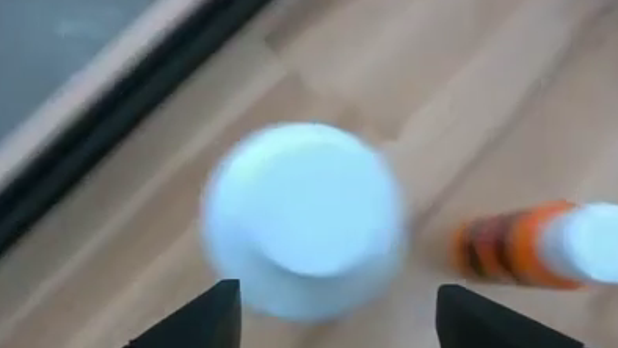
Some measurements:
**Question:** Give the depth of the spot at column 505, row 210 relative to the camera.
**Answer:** 0.272 metres

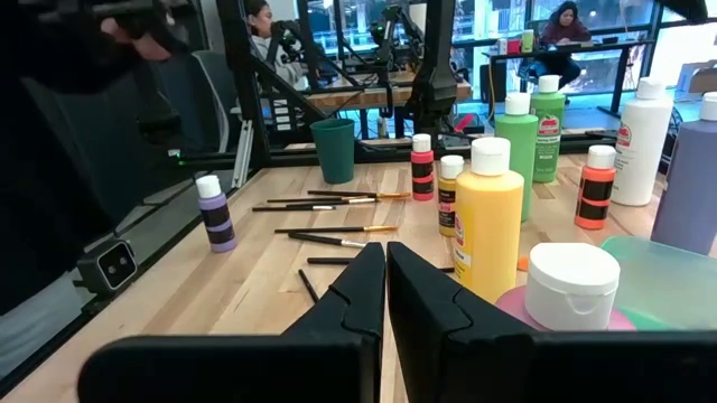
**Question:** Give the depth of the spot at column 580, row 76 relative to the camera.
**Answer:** 3.663 metres

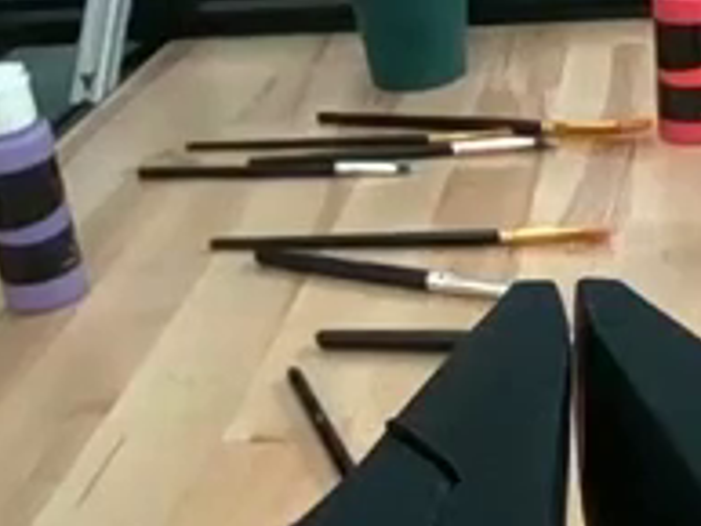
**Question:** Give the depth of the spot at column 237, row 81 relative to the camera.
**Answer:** 0.724 metres

